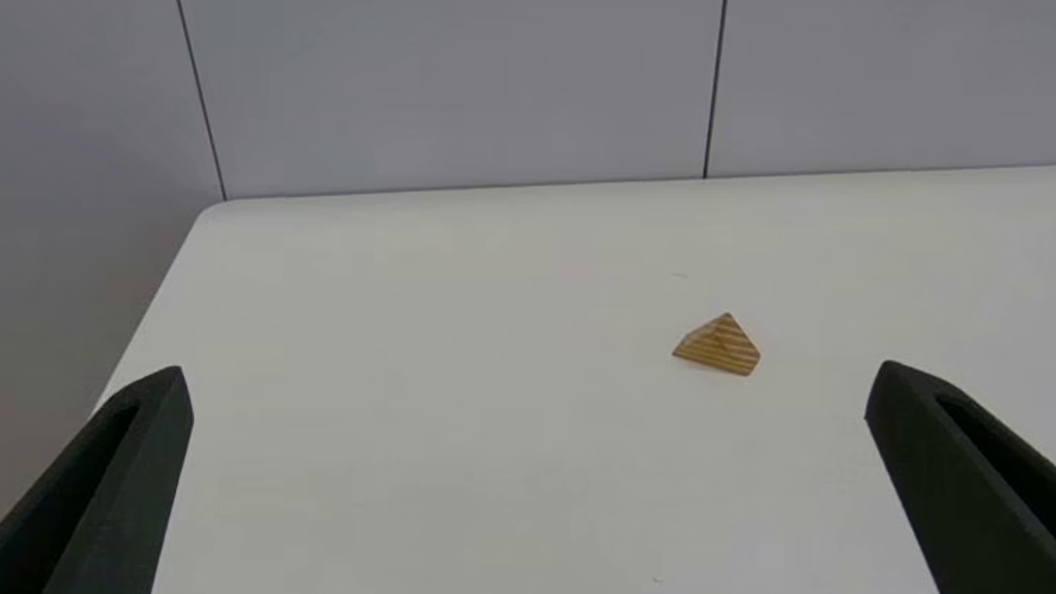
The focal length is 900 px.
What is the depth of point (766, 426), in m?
0.494
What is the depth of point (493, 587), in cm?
41.5
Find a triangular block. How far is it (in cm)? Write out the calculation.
Pixel: (715, 344)
Opposite edges: (691, 331), (759, 351)
Size in the image = sqrt((759 - 691)**2 + (351 - 331)**2) = 71 px
True size ~ 4.2 cm
Distance = focal length * true size / size in the image = 900 * 4.2 / 71 = 53.2 cm
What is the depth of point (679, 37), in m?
0.655
